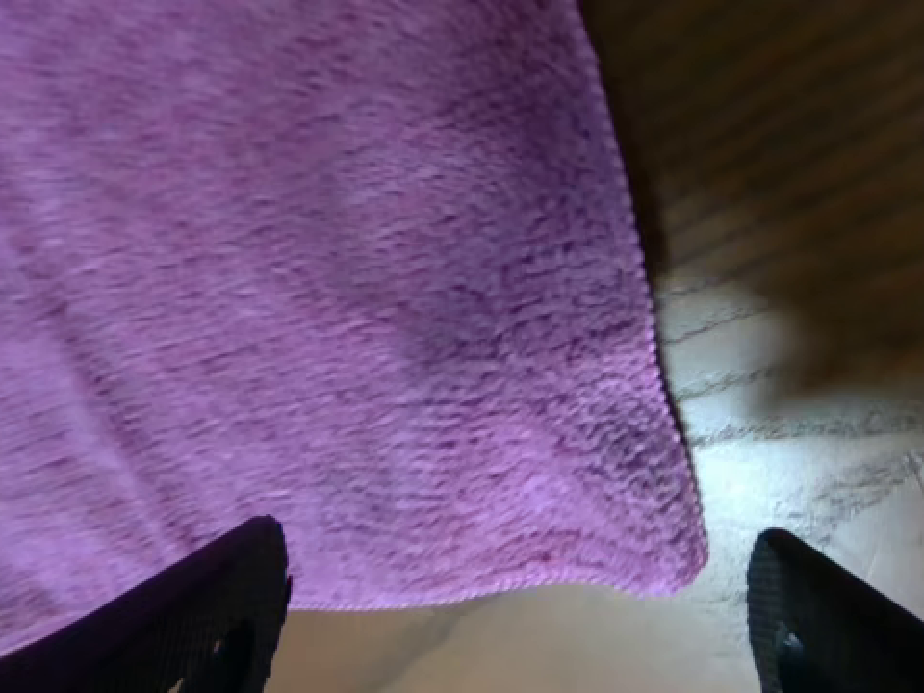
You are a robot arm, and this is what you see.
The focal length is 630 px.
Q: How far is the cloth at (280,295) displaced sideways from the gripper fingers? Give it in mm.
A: 50 mm left
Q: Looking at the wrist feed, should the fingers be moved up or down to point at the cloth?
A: up
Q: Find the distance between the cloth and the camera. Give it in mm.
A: 133 mm
